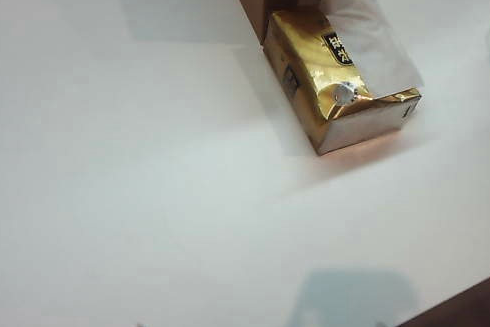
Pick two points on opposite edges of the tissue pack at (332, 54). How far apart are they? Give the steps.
Physical size ~ 13.8 cm
Edge pixels: (308, 8), (375, 136)
Size in the image = sqrt((375 - 308)**2 + (136 - 8)**2) = 144 px
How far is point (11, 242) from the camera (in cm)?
35.3
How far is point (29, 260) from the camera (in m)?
0.35
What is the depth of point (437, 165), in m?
0.45
